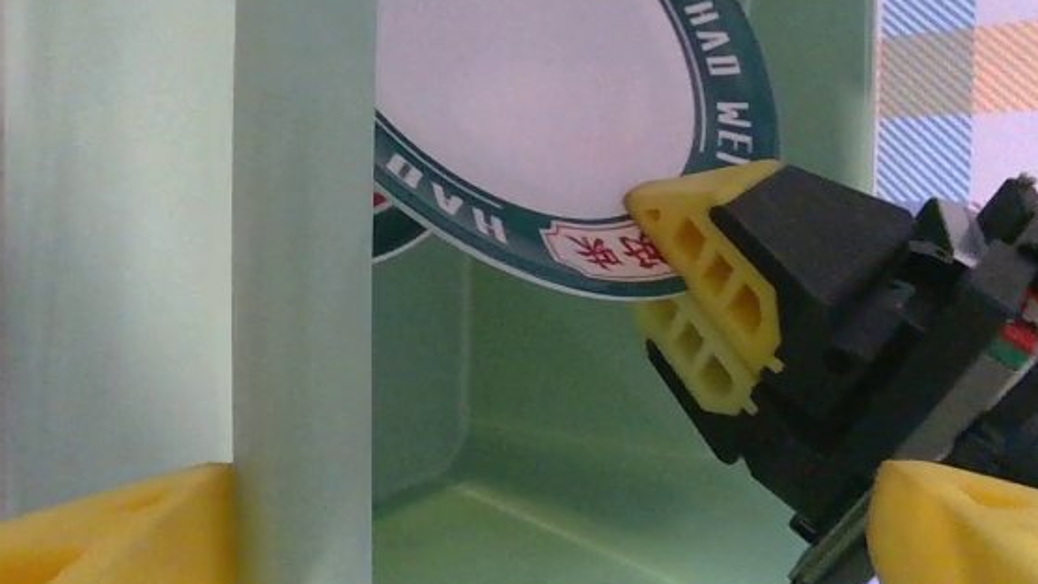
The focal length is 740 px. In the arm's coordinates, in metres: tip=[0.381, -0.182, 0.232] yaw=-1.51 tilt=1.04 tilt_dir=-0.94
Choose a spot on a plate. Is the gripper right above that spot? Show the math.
Plate: at (572, 58)
Going straight down, the gripper lands at: (18, 370)
Gap right in the image ≈ 0.106 m
Gap up in the image ≈ 0.089 m
Image right, in the arm's axes = (cos(yaw), sin(yaw)) = (cos(-1.51), sin(-1.51)) = (0.061, -0.998)
Image up, in the arm's axes = (-sin(yaw), cos(yaw)) = (0.998, 0.061)
Move = gap right · image right + gap up · image up = 0.106 · (0.061, -0.998) + 0.089 · (0.998, 0.061) = (0.095, -0.100) m
New position = tip + move = (0.381, -0.182) + (0.095, -0.100) = (0.476, -0.282) m
Distance to move = √(0.095² + (-0.100)²) = 0.138 m
Lined up (within 0.02 m)? 0.138 ≥ 0.02, so no
